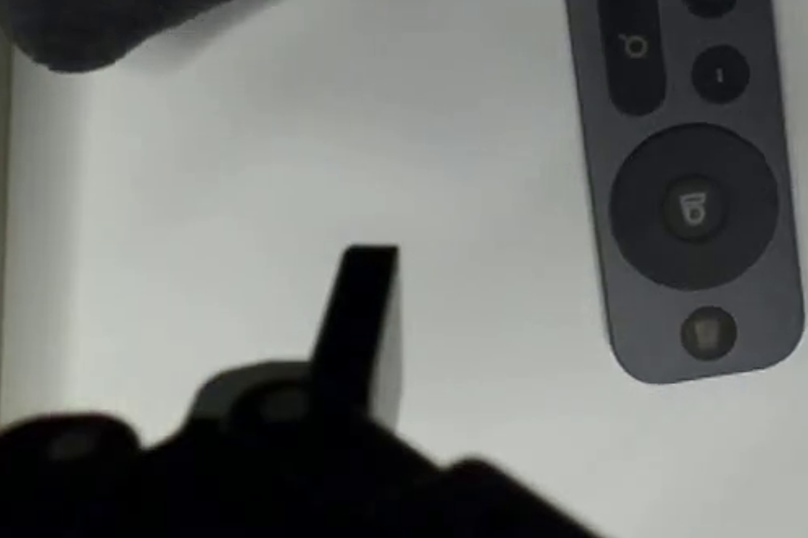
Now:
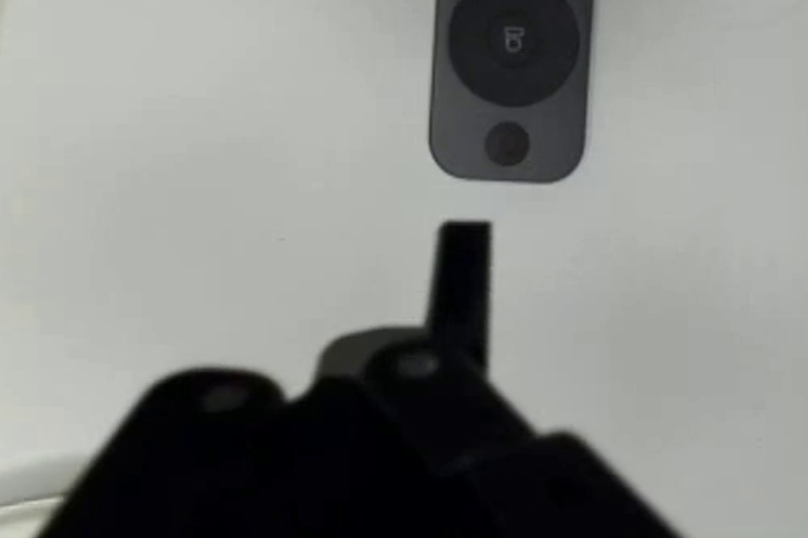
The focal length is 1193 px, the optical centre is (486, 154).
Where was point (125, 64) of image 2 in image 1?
[227, 301]
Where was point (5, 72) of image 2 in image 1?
[94, 338]
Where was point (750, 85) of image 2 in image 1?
out of view
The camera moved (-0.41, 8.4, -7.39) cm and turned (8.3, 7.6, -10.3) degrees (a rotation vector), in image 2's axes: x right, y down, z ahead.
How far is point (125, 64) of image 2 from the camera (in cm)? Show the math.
Match in image 1: (227, 301)
Lens distortion: small
Corrected for the turn = (227, 301) rotated by (-8.3, -7.6, 10.3) degrees = (6, 422)
Shift in y = 422 − 64 = 358 px
Pixels from centre = 422 − 154 = 268 px
Depth = (focal length × move down − pixels from centre × move ahead) / shift = (1193 × 8.4 − 268 × (-7.39)) / 358 = (10021.2 − (-1980.52)) / 358 = 12001.72 / 358 = 33.5 cm
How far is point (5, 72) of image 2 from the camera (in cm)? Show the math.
Match in image 1: (94, 338)
Lens distortion: small
Corrected for the turn = (94, 338) rotated by (-8.3, -7.6, 10.3) degrees = (-151, 440)
Shift in y = 440 − 72 = 368 px
Pixels from centre = 440 − 154 = 286 px
Depth = (focal length × move down − pixels from centre × move ahead) / shift = (1193 × 8.4 − 286 × (-7.39)) / 368 = (10021.2 − (-2113.54)) / 368 = 12134.74 / 368 = 33.0 cm
